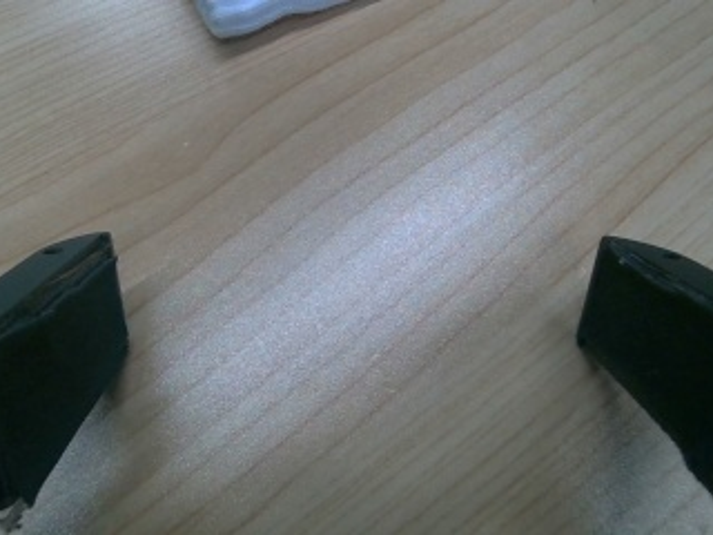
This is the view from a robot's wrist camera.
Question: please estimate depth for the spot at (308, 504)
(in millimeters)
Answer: 87 mm

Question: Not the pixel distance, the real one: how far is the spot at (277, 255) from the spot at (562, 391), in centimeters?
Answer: 6 cm

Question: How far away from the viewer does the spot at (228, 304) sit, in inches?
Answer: 4 in

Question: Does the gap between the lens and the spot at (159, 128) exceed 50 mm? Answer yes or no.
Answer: yes

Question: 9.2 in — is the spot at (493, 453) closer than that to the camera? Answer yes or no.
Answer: yes

